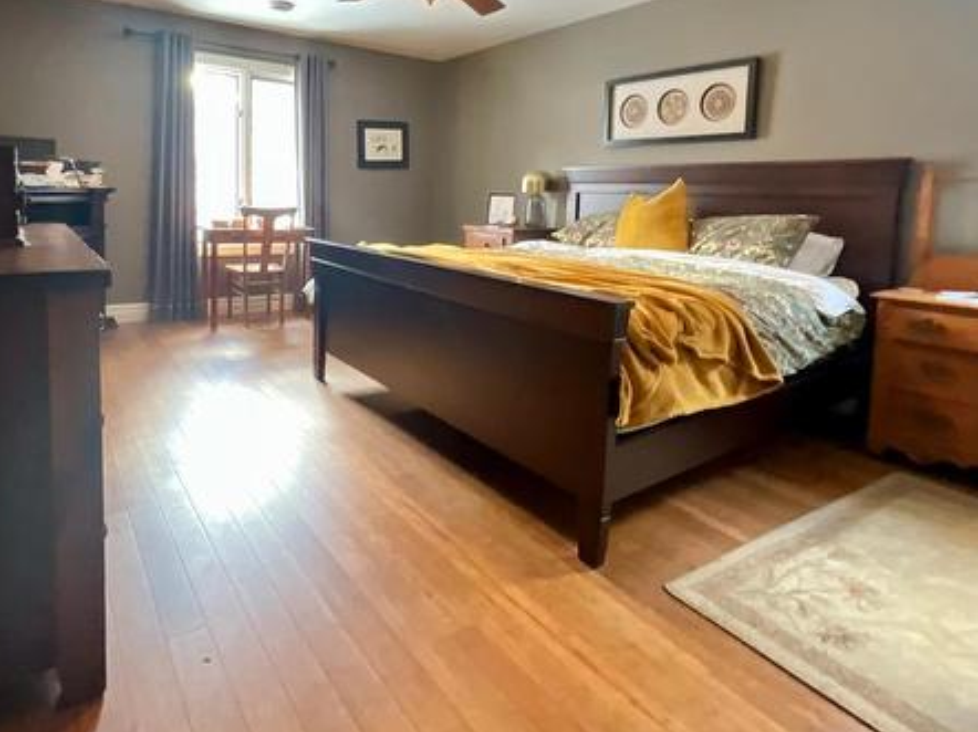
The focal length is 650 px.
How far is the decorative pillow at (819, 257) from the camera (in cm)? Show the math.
Opposite edges: (798, 249), (838, 261)
True size: about 21.3 cm
Apparent size = sqrt((838 - 798)^2 + (261 - 249)^2) = 42 px
Depth = focal length * true size / apparent size = 650 * 21.3 / 42 = 329.6 cm
